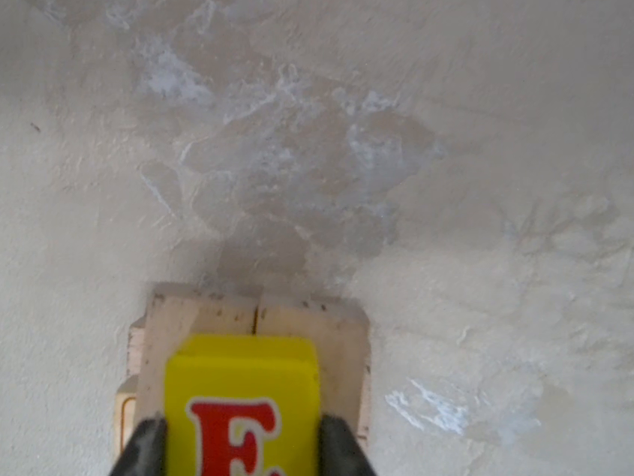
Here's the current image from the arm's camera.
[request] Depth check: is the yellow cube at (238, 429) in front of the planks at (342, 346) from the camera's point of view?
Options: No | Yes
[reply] Yes
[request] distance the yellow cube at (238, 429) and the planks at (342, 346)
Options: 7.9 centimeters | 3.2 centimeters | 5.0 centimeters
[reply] 3.2 centimeters
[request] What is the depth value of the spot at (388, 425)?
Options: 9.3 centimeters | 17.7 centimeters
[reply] 17.7 centimeters
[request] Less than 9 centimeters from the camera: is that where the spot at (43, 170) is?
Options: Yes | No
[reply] No
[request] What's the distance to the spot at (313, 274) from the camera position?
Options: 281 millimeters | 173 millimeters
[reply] 173 millimeters
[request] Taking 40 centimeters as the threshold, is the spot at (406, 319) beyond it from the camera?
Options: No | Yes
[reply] No
